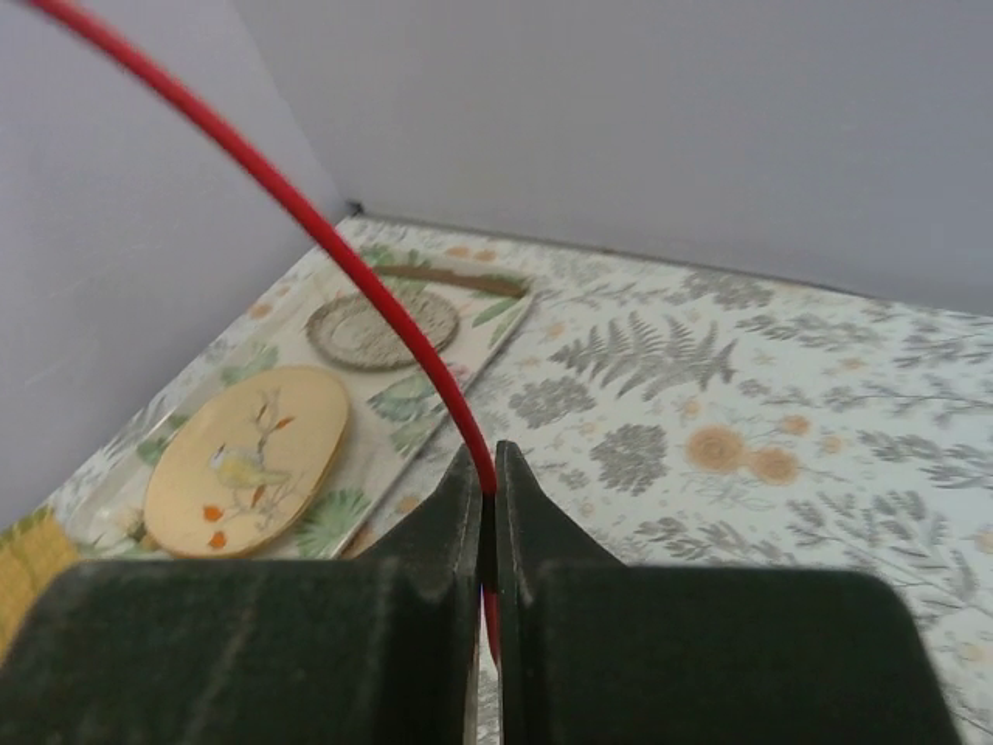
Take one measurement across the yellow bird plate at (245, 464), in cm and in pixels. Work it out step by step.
True size ≈ 19.9 cm
Edge pixels: (164, 549), (335, 377)
Apparent size = √((335 - 164)² + (549 - 377)²) = 243 px
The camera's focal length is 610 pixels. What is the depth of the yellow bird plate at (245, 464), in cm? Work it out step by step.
Depth = focal length × true size / apparent size = 610 × 19.9 / 243 = 50.0 cm
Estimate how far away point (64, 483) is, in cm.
65.2
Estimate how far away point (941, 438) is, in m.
0.392
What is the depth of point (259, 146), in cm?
77.8
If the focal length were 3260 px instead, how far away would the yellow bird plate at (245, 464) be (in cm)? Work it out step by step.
Depth = focal length × true size / apparent size = 3260 × 19.9 / 243 = 267.0 cm
